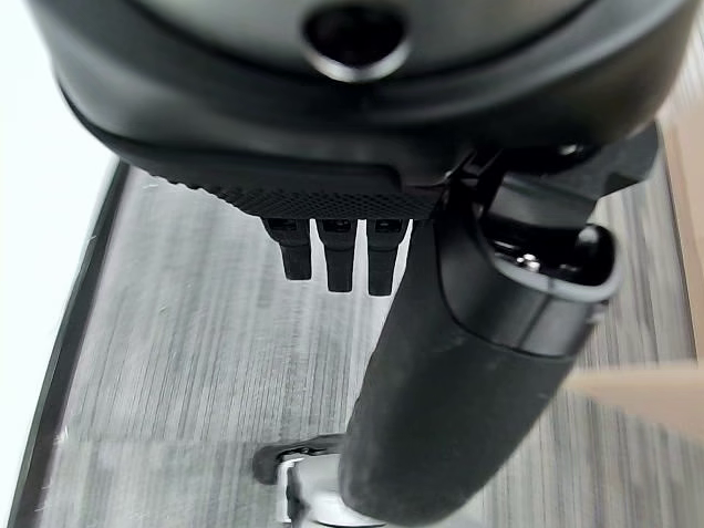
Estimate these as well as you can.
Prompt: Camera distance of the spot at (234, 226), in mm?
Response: 631 mm.

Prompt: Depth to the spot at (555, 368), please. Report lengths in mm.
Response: 61 mm.

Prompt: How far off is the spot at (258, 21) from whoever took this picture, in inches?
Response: 1.7 in.

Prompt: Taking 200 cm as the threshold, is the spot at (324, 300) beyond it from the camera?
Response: No.

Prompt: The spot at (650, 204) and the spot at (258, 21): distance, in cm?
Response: 109.0 cm.

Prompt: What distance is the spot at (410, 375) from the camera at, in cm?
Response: 7.3 cm.

